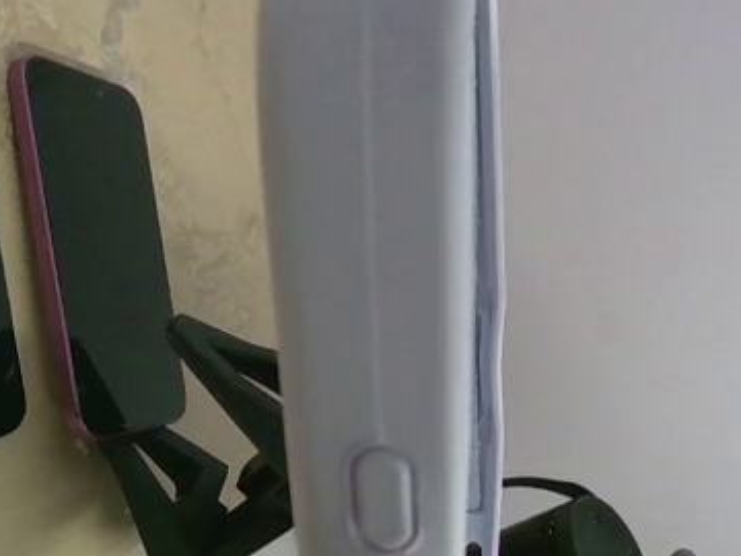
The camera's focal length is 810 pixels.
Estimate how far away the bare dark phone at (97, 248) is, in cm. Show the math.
Physical size ≈ 14.8 cm
Opposite edges: (69, 66), (127, 434)
Size in the image = √((127 − 69)² + (434 − 66)²) = 373 px
Depth = focal length × physical size / size in the image = 810 × 14.8 / 373 = 32.1 cm
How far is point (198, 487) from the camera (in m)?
0.345
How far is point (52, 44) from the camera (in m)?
0.317
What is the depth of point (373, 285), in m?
0.049
